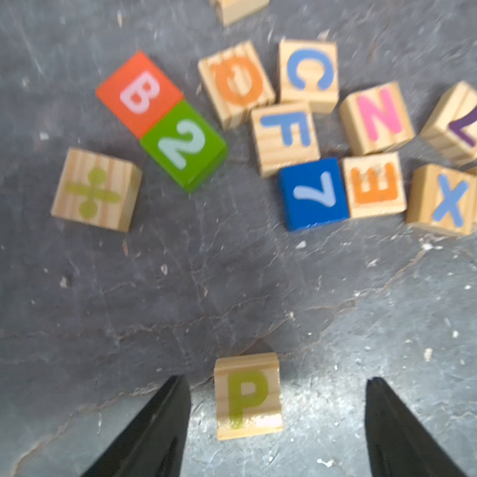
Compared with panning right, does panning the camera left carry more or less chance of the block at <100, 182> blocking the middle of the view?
more
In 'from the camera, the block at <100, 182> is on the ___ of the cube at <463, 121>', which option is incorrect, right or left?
right
